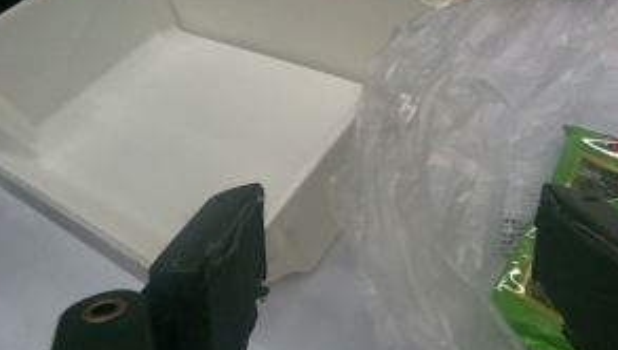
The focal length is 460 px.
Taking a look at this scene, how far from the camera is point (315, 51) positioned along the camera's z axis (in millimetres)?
361

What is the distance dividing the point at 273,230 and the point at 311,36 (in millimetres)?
211

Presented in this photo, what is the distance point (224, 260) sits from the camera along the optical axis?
0.250 ft

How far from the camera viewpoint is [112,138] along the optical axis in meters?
0.37

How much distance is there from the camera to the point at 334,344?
0.749ft

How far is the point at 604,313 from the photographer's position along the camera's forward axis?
0.07 metres

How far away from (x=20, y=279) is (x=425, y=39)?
0.28m

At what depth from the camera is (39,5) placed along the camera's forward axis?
0.37 metres

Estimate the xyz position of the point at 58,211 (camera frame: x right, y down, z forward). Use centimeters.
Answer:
(-16.9, 2.6, 33.1)

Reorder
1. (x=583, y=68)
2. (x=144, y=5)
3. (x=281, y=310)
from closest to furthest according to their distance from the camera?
(x=281, y=310) → (x=583, y=68) → (x=144, y=5)

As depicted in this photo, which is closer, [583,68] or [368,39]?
[583,68]

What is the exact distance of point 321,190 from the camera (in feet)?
0.69

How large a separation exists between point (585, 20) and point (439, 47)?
2.62 inches

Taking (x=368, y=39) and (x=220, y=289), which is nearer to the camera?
(x=220, y=289)

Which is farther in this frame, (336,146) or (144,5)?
(144,5)

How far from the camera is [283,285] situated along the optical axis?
255 millimetres

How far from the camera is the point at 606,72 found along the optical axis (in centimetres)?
26.5

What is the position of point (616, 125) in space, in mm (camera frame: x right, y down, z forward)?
(191, -31, 264)

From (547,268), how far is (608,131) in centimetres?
22.5

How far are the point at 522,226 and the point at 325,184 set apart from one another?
0.11 metres

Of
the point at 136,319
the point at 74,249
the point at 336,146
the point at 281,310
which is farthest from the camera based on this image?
the point at 74,249

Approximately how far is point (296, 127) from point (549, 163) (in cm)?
17.0

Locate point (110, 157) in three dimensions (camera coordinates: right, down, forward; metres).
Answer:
(-0.143, -0.013, 0.353)
